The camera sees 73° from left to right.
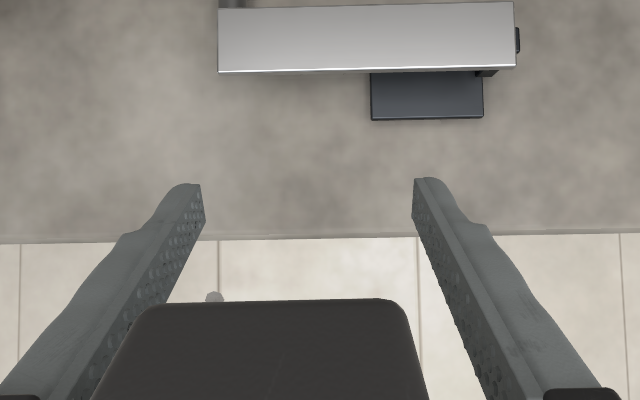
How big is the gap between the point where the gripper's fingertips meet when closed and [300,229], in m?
0.219

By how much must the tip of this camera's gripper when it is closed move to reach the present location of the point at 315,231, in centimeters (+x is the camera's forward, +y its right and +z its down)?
(21.8, 0.1, 2.8)

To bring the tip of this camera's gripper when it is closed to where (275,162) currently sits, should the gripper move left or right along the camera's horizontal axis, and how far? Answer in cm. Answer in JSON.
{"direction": "left", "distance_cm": 3.5}

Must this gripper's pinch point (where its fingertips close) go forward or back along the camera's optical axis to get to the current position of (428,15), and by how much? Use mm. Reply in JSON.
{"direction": "forward", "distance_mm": 149}

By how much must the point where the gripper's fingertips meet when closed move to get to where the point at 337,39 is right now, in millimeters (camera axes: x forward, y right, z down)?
(149, 18, -118)

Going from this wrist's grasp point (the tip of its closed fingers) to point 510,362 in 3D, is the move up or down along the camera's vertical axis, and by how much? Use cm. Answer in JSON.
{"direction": "down", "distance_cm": 3.1}

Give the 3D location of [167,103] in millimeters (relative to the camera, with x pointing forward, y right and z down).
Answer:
(394, -139, -88)

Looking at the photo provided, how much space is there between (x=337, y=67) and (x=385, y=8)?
0.056 metres

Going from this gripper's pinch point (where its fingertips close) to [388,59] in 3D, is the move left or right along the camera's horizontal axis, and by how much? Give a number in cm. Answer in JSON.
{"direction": "right", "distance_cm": 5.5}

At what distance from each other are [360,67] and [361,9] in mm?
44

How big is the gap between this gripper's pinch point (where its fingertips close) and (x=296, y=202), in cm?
21.9

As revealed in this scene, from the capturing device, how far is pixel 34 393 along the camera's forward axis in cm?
7.8

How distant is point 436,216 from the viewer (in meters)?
0.136

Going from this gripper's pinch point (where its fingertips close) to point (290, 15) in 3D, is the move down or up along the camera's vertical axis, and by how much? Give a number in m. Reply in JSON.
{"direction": "up", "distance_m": 0.136}

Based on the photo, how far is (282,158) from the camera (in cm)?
39.0

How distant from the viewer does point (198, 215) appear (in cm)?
16.0

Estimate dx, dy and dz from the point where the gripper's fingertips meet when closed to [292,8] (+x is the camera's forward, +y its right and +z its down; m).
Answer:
(0.151, -0.015, -0.141)

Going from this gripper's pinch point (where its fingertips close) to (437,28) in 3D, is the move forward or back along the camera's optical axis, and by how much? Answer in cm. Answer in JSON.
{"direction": "forward", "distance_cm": 14.8}

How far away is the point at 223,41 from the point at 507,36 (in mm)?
208

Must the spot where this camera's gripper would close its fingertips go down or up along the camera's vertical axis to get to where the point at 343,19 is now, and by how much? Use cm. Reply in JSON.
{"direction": "up", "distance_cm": 13.3}
